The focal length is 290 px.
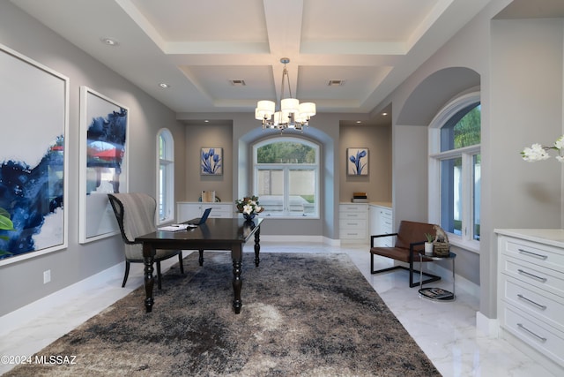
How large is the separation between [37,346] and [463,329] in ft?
11.0

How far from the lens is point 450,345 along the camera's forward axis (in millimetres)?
2164

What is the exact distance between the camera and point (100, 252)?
11.5 ft

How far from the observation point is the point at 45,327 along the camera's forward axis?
2.40m

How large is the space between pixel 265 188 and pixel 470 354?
16.6 ft

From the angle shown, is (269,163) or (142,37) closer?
(142,37)

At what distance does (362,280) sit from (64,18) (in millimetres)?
4165

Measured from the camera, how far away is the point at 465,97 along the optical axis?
334cm

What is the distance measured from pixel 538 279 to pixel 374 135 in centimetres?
484

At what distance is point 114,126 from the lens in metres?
3.71

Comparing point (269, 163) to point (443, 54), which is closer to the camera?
point (443, 54)

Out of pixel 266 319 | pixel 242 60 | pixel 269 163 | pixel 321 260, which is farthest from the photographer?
pixel 269 163

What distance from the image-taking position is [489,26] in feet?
7.48

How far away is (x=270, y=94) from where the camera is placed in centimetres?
502

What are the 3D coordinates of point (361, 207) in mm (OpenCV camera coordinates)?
(1698, 413, 6105)

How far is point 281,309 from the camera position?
2.79m

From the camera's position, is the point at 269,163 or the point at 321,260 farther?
the point at 269,163

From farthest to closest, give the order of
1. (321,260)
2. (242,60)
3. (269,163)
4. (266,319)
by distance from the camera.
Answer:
(269,163) → (321,260) → (242,60) → (266,319)

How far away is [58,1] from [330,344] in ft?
11.4

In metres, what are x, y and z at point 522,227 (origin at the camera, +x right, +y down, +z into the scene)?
(1.89, 0.31, 2.26)

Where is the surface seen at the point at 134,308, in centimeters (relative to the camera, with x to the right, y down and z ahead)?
(-143, 116, 278)

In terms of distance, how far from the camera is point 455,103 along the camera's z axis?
11.7 ft

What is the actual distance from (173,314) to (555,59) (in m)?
3.88
